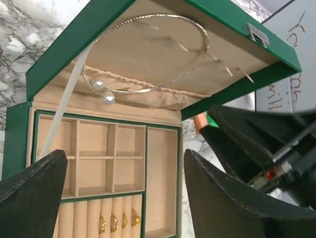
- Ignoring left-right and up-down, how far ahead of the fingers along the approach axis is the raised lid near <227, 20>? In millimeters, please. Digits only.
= 90
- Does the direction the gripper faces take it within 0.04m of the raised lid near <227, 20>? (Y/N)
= N
